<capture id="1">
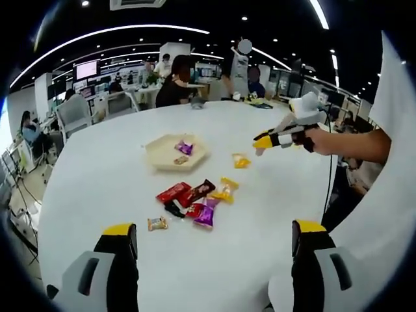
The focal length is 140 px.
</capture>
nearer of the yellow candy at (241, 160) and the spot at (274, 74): the yellow candy at (241, 160)
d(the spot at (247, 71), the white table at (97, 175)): 1.66 m
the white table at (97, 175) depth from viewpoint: 0.33 m
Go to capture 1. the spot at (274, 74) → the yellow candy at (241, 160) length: 6.14 m
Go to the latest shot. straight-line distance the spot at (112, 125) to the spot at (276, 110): 1.46 m
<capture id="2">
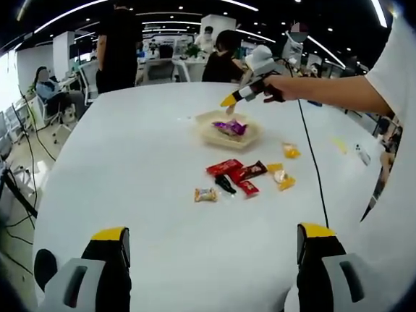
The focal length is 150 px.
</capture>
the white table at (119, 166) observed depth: 0.33 m
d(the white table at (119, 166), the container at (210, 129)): 0.29 m
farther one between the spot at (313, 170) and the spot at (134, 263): the spot at (313, 170)
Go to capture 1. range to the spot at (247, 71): 1.32 m
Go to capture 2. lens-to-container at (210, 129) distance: 0.48 m
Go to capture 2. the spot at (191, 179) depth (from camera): 0.32 m
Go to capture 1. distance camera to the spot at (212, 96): 4.53 m
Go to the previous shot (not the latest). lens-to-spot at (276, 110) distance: 1.27 m
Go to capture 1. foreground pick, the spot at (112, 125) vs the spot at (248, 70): the spot at (112, 125)
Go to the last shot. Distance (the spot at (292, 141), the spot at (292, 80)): 0.26 m
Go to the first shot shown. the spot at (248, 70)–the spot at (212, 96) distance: 3.46 m
